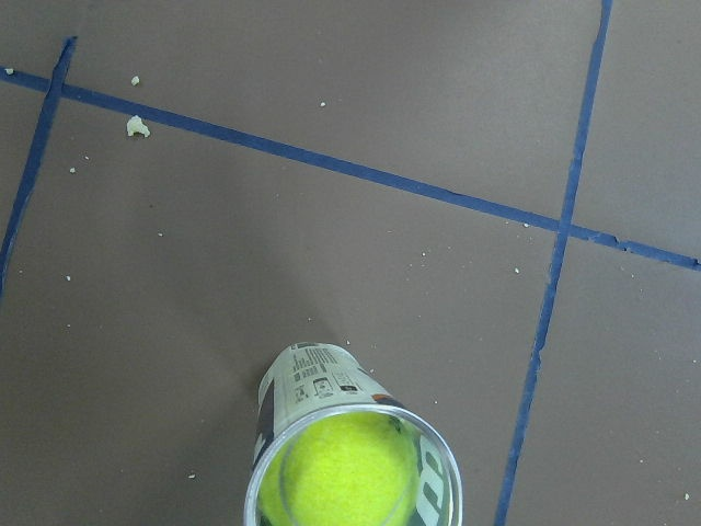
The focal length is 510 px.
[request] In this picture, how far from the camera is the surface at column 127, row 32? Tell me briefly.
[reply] 0.371 m, roughly.
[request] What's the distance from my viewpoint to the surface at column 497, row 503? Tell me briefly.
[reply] Estimated at 0.402 m.
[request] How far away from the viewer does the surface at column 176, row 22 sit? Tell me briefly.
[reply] It's 0.377 m away.
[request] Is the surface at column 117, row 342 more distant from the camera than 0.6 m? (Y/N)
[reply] N
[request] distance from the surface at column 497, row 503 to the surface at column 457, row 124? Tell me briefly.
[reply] It comes to 0.302 m.
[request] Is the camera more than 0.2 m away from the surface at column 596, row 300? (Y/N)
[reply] Y
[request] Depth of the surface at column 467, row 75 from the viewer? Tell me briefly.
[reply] Approximately 0.409 m.
